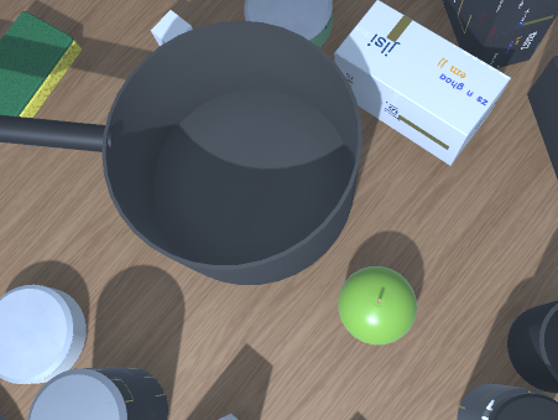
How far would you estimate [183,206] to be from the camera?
550mm

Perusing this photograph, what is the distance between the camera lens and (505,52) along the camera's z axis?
52.6cm

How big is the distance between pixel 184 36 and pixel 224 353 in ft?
0.891

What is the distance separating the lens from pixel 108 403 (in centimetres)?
40.8

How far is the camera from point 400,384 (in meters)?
0.496

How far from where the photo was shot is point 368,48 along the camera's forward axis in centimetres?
49.3

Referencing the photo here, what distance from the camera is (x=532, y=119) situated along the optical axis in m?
0.540

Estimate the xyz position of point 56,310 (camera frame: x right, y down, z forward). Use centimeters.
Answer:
(-19.4, 8.7, 50.6)

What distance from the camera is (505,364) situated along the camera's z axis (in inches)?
19.35

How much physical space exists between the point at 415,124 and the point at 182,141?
0.219m

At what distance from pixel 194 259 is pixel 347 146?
17.3cm

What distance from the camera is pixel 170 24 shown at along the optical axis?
57.2 centimetres

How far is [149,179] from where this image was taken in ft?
1.791

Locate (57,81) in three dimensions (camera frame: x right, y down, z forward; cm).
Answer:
(-22.9, -13.3, 59.8)

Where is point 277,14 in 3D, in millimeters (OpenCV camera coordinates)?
(-1, -186, 555)
